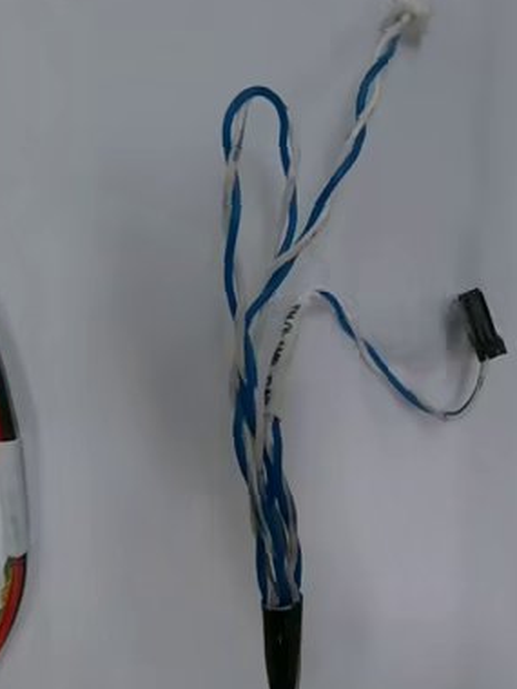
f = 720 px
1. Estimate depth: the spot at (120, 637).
14.4 centimeters
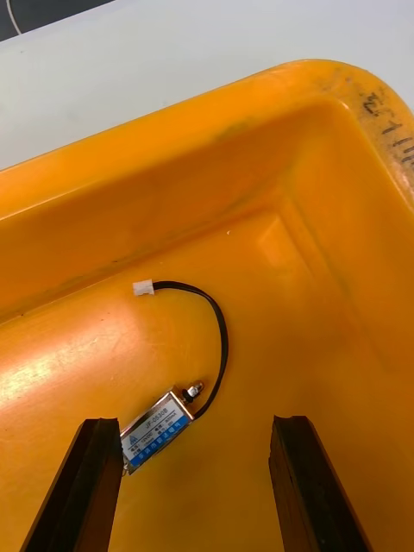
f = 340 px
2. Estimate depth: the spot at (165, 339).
14.5 centimeters
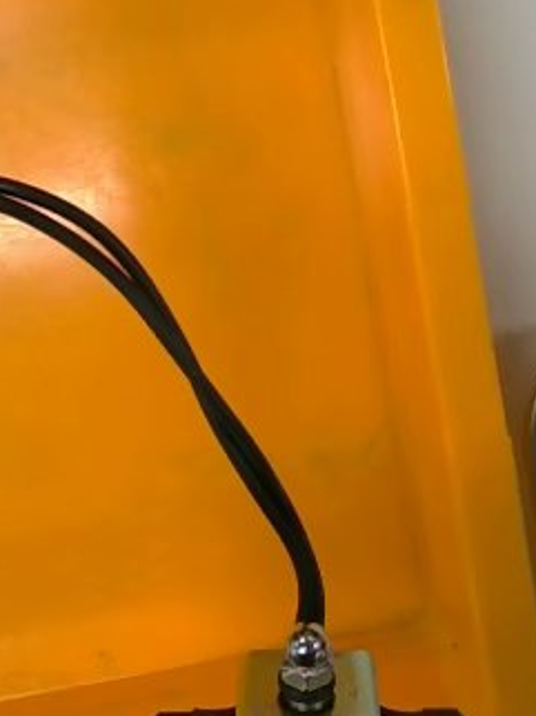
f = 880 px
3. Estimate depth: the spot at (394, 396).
27.6 centimeters
